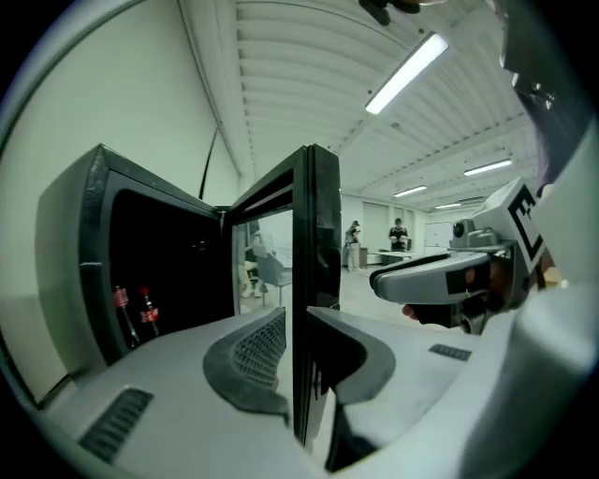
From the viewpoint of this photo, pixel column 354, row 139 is 217 centimeters away.
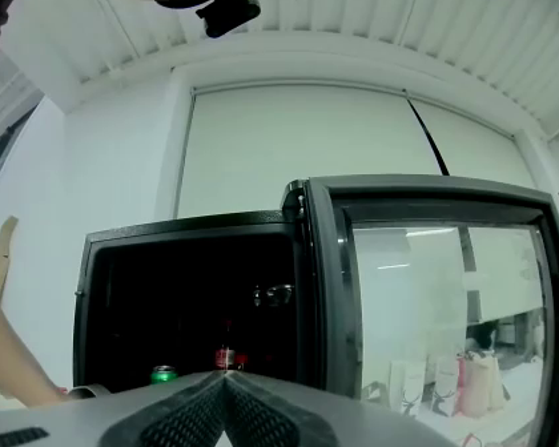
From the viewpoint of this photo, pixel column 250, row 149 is 114 centimeters away.
